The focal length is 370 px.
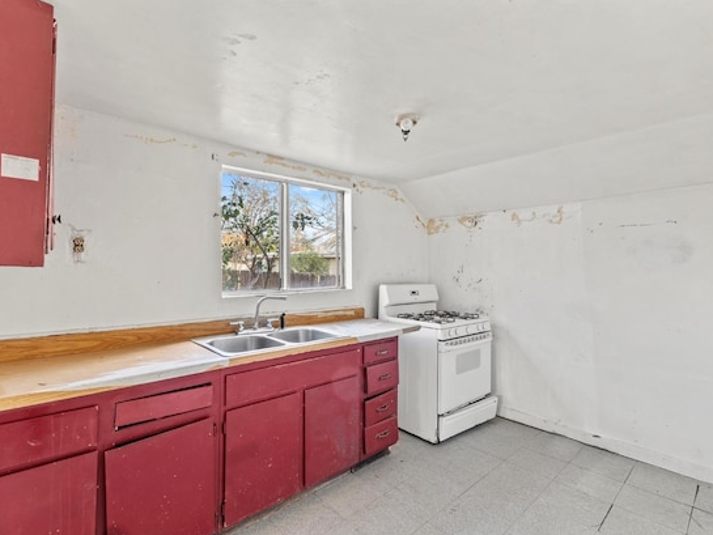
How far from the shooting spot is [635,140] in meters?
2.40

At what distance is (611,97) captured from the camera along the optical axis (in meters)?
1.90

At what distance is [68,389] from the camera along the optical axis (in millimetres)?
1374

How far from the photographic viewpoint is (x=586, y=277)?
3.04 m

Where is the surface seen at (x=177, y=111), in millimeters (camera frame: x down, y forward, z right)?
(-868, 2029, -1001)

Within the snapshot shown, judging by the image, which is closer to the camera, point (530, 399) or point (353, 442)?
point (353, 442)

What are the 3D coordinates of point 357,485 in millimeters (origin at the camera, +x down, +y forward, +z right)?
(1384, 2370, 4)

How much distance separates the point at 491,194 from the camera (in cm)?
337

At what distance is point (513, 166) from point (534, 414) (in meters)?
2.13

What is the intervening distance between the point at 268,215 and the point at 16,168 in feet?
6.21

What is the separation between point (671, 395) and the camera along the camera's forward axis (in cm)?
268

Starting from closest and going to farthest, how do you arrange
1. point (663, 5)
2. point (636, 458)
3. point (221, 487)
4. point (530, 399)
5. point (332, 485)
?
1. point (663, 5)
2. point (221, 487)
3. point (332, 485)
4. point (636, 458)
5. point (530, 399)

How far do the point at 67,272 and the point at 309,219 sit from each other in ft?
5.81

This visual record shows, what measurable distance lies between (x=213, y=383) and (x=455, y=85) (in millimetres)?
1852

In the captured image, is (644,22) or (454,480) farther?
(454,480)

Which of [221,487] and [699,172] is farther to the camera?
[699,172]

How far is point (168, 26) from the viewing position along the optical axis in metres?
1.31

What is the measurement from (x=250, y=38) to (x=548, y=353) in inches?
125

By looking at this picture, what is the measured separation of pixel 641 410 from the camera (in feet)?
9.17

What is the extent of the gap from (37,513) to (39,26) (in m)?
1.69

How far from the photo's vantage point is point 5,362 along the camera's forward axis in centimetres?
173

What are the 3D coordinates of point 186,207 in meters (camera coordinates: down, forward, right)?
(-0.39, 2.39, -1.12)

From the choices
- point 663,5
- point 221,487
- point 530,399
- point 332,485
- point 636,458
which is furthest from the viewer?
point 530,399
